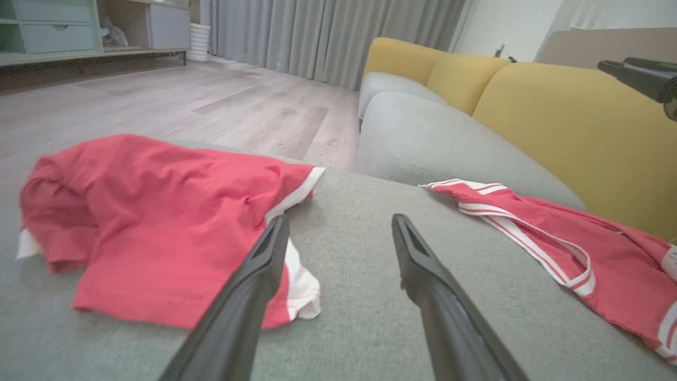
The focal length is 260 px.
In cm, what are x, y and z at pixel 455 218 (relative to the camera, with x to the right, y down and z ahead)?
(14.5, 2.0, 32.3)

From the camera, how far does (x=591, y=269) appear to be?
0.247 m

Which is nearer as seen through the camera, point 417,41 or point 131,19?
point 131,19

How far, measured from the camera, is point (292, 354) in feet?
0.486

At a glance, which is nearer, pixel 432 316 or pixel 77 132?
pixel 432 316

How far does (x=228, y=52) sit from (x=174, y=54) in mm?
870

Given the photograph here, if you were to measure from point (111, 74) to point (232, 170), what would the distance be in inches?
89.66

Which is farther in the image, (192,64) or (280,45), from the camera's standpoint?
(280,45)

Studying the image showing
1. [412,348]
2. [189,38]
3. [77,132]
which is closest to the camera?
[412,348]

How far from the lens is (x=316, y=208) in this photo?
0.275 metres

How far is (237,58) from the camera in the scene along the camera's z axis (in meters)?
3.300

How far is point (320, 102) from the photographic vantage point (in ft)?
7.684

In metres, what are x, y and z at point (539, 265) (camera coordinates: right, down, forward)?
(0.213, 0.067, 0.268)

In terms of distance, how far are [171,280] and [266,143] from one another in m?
1.238

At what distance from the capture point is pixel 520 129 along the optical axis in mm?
1046

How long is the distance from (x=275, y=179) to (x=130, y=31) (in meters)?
2.585

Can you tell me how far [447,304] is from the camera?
0.218 feet

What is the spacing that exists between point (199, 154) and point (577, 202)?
0.836m

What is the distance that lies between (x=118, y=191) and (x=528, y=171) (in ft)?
2.716

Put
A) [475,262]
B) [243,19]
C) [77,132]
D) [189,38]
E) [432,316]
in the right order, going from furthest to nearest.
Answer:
[243,19], [189,38], [77,132], [475,262], [432,316]

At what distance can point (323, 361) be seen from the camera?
5.86 inches

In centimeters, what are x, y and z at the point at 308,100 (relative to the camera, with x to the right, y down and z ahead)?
(-27.8, -90.8, 230.9)

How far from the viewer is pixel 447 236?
0.915ft
